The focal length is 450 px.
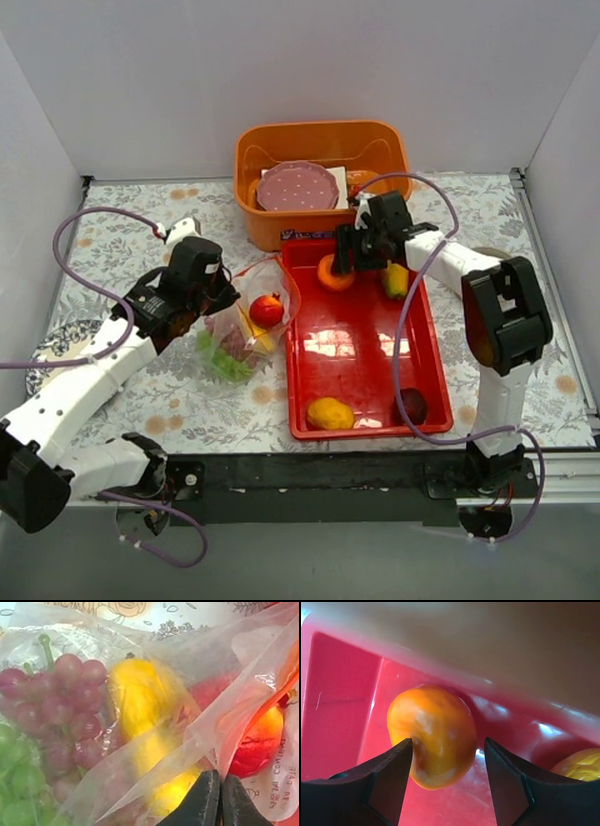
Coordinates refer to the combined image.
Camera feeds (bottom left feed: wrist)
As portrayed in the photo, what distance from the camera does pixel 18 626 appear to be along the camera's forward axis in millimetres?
312

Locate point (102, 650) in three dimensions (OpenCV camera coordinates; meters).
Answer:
(-0.030, -0.042, 0.304)

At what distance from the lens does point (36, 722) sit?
28.9cm

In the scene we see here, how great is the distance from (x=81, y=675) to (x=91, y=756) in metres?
0.05

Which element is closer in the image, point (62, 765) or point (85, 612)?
point (62, 765)

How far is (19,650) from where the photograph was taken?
11.95 inches

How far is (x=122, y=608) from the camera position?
0.33 meters

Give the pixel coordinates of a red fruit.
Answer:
(256, 744)

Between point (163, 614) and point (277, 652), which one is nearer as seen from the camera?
point (277, 652)

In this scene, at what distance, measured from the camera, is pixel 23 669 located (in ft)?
0.98

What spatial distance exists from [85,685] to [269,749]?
0.393 ft

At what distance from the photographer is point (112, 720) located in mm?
280

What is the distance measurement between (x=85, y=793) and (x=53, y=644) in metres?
0.10

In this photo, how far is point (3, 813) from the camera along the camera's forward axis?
0.29 meters

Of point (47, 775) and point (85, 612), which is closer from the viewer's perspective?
point (47, 775)

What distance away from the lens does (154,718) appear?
0.27 metres

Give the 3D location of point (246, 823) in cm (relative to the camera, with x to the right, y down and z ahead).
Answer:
(2.1, 2.4, 9.4)

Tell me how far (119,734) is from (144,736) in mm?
18
